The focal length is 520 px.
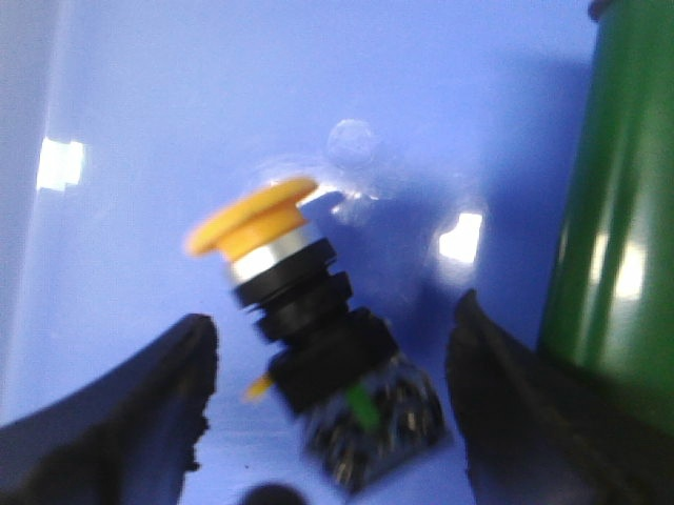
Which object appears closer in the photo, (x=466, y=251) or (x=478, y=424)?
(x=478, y=424)

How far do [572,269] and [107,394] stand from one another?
0.288ft

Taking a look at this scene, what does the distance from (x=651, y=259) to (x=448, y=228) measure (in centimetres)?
7.1

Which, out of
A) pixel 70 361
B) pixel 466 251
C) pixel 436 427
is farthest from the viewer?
pixel 70 361

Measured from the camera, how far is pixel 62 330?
0.606ft

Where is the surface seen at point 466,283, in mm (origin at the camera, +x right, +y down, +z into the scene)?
(40, 17, 163)

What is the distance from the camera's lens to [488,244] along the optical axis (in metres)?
0.16

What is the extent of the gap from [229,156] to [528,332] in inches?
4.42

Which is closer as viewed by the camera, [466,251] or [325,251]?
[325,251]

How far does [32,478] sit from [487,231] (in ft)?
0.44

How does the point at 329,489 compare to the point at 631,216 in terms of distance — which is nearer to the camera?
the point at 631,216

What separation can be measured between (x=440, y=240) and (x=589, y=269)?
6.5 cm

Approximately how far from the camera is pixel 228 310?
6.94 inches

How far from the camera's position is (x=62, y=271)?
0.605 feet

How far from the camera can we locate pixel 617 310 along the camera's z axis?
0.10m

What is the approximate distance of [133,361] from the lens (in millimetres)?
90

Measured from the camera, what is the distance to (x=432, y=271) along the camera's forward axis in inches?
6.49

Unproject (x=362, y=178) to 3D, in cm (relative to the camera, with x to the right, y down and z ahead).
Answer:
(0.8, -1.7, 16.9)

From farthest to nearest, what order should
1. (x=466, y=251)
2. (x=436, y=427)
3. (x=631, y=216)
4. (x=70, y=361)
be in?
1. (x=70, y=361)
2. (x=466, y=251)
3. (x=436, y=427)
4. (x=631, y=216)

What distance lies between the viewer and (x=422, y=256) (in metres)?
0.17

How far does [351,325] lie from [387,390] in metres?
0.02

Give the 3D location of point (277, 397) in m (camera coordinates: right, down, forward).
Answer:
(-0.020, 0.056, 0.173)

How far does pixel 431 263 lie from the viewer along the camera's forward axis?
0.17 meters
